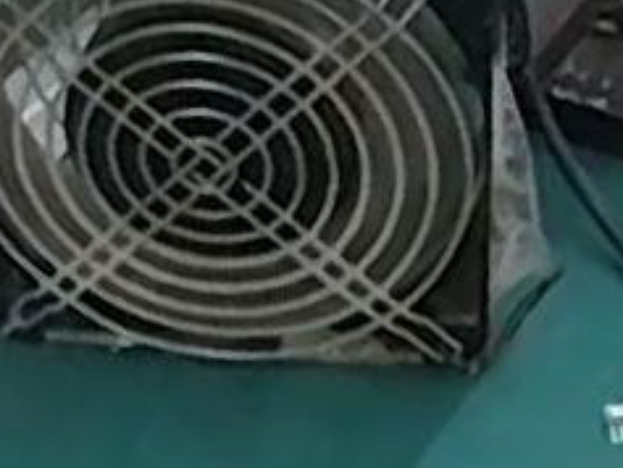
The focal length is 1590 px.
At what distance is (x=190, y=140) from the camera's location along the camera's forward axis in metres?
0.415

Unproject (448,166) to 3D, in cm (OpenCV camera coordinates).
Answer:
(3.5, -1.7, 40.6)

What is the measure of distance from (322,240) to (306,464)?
0.061 m

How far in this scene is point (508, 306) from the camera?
451 mm

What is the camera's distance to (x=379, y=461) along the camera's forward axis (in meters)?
0.436

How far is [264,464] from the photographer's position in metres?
0.440

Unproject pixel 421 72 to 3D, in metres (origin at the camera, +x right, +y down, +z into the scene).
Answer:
(0.027, -0.040, 0.390)

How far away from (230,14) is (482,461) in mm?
140

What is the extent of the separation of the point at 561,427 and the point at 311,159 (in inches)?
4.11

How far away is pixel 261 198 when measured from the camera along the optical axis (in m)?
0.424

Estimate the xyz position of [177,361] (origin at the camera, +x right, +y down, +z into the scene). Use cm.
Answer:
(-3.9, 3.7, 46.7)

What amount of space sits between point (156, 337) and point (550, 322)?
115 millimetres

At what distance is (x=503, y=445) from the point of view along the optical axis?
438mm

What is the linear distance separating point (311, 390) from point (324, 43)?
114 mm

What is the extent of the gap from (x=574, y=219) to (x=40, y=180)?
0.165 meters

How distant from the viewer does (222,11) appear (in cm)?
39.0

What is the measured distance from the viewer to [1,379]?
0.463 metres

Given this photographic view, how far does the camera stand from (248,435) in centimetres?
44.7
